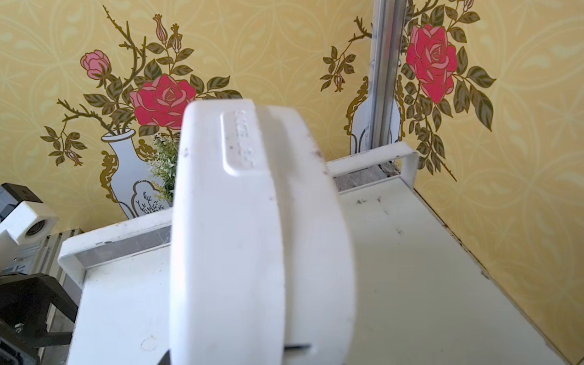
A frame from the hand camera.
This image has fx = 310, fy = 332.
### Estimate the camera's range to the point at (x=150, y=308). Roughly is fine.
It's 15 centimeters away.

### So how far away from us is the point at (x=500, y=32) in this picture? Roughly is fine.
Looks like 44 centimeters.

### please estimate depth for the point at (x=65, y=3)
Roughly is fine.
Somewhere near 44 centimeters.

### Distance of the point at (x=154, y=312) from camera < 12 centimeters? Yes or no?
no

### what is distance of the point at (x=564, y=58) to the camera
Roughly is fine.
Estimated at 38 centimeters.

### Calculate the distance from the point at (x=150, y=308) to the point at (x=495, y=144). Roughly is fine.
51 centimeters

